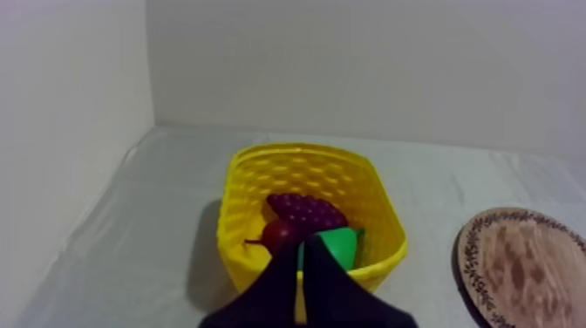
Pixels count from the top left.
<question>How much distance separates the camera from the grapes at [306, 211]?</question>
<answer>0.449 metres</answer>
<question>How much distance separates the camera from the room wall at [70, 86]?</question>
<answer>0.425 metres</answer>
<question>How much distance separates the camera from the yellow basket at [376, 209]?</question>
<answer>0.411 metres</answer>
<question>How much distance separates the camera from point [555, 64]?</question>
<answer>0.615 metres</answer>
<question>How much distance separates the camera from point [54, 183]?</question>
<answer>0.405 metres</answer>
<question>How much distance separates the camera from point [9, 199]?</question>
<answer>0.305 metres</answer>
